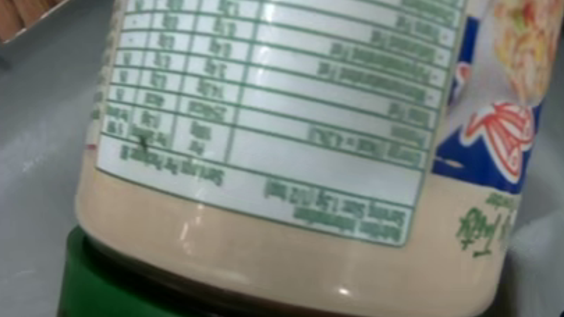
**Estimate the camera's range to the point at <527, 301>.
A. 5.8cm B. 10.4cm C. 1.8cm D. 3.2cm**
B

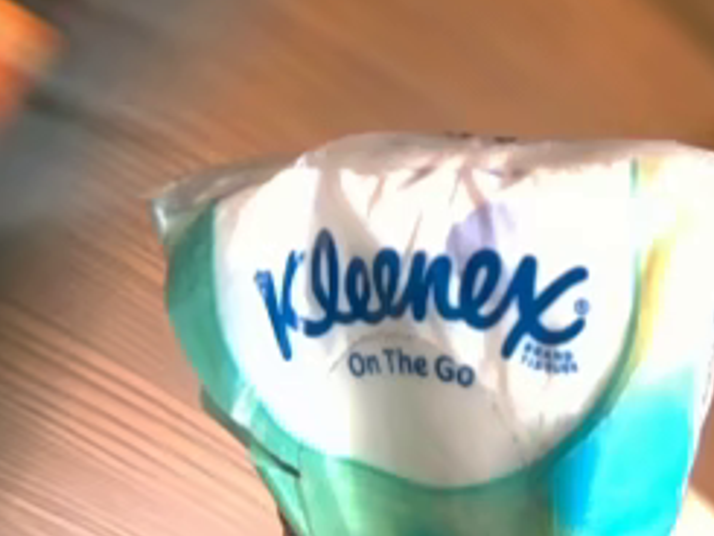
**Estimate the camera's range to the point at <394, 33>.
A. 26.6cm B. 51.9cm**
B

